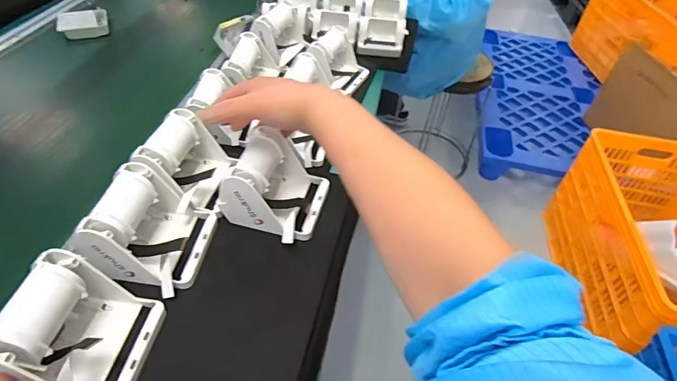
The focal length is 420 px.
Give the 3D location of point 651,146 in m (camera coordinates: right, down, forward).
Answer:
(1.050, -0.151, 1.426)

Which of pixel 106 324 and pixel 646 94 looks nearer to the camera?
pixel 106 324

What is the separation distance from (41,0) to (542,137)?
182.3cm

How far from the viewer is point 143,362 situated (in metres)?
0.35

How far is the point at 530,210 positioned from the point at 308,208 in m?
1.55

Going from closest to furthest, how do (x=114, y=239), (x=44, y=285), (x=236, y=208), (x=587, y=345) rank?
(x=587, y=345) → (x=44, y=285) → (x=114, y=239) → (x=236, y=208)

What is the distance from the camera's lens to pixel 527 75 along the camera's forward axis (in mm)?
2205

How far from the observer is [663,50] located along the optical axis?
6.042 feet

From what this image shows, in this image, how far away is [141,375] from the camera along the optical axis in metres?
0.34

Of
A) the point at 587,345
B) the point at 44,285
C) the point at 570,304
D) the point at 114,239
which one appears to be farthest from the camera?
the point at 114,239

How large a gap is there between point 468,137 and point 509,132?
6.90 inches

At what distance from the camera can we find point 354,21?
0.83 m

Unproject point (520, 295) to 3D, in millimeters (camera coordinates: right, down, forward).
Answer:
(97, 56, 229)

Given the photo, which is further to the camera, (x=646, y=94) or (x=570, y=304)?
(x=646, y=94)

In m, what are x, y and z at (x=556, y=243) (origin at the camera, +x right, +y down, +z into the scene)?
(0.779, 0.188, 1.526)

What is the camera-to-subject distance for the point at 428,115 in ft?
6.34

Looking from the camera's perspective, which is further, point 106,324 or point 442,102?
point 442,102

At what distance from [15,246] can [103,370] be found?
63.3cm

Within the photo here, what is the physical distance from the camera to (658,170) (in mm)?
1468

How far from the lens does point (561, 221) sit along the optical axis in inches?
59.70

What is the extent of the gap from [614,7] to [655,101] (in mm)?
814

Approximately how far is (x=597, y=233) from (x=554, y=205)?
31.4cm

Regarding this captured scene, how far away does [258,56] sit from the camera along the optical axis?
699mm
